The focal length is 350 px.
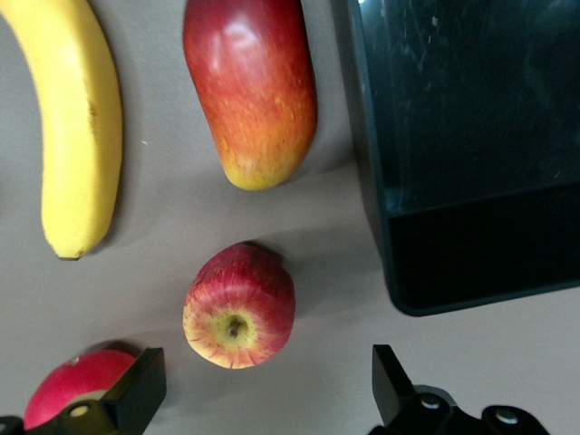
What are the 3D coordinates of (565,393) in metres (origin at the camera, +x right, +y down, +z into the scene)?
(0.227, 0.143, 0.290)

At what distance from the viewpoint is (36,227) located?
0.798 ft

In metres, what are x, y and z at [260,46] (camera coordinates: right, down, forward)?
(-0.014, -0.078, 0.156)

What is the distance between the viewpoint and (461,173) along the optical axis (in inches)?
9.02

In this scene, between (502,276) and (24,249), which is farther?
(24,249)

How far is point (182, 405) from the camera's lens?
0.295 metres

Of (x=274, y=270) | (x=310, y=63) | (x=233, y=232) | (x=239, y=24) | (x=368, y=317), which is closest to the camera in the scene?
(x=239, y=24)

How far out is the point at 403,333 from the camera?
27.1 cm

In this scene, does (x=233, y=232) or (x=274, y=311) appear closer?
(x=274, y=311)

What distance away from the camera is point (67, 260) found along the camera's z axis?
0.227 m

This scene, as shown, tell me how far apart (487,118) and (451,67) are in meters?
0.039

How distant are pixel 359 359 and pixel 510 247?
5.99 inches

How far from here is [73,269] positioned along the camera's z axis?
254 millimetres

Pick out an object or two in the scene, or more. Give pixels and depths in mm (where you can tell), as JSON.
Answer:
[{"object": "box", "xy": [471, 135], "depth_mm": 221}, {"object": "round red fruit", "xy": [76, 393]}, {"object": "apple", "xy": [239, 306], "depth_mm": 194}]

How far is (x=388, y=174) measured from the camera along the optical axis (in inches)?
9.01

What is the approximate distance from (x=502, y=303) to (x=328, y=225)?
5.80 inches

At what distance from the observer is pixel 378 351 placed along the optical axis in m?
0.141

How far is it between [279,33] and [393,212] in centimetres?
13.5
